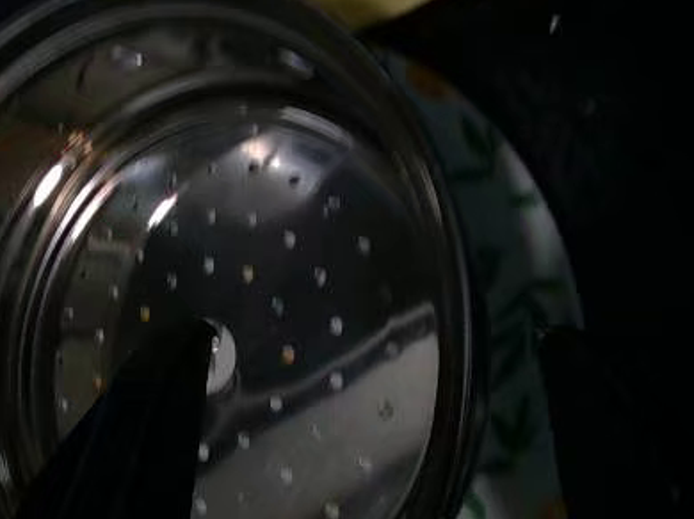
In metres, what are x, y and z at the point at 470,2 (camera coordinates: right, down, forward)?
(0.034, -0.070, 0.198)

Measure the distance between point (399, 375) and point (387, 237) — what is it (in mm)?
35

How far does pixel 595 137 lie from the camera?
0.177 metres

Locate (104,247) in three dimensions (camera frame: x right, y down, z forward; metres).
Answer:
(-0.070, -0.004, 0.207)

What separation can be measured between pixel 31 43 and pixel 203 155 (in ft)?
0.167

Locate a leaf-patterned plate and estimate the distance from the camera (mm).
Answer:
(509, 425), 168 mm

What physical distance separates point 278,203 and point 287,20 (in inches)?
2.29

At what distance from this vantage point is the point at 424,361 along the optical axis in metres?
0.175

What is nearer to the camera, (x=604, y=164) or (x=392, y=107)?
(x=392, y=107)

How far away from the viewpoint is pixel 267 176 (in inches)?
7.67

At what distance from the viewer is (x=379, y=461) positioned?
0.175m

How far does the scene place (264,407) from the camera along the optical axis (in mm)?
188

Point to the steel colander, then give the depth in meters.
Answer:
(285,292), 0.193 meters

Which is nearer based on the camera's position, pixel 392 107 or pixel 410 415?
pixel 392 107

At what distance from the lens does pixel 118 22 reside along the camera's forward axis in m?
0.169

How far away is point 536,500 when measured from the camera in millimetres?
163

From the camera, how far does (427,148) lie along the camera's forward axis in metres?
0.123

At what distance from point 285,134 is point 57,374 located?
0.104 m
